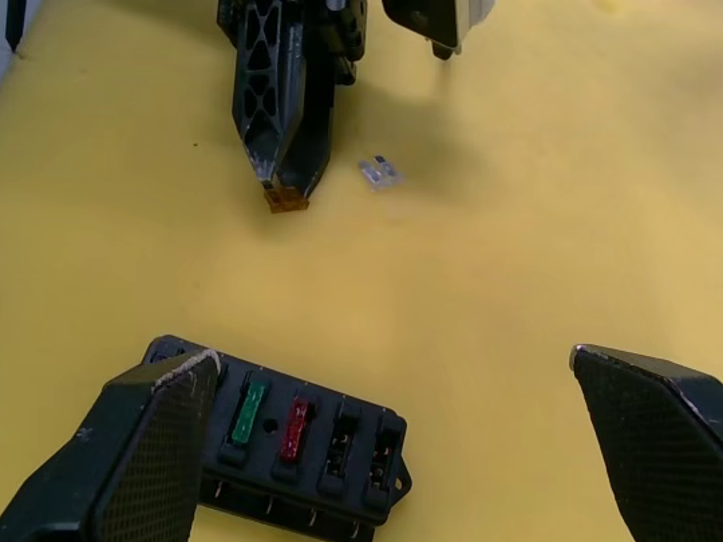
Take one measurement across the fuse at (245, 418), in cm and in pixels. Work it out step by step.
Real span ≈ 2.1 cm
Endpoints: (237, 444), (258, 383)
Apparent span = √((258 - 237)² + (444 - 383)²) = 65 px
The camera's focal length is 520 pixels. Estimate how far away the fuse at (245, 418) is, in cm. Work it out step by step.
Depth = focal length × real span / apparent span = 520 × 2.1 / 65 = 16.8 cm
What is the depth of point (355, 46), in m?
0.228
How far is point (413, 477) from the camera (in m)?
0.198
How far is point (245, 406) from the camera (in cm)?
16.7
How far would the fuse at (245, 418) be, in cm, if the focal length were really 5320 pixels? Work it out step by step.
Depth = focal length × real span / apparent span = 5320 × 2.1 / 65 = 171.9 cm
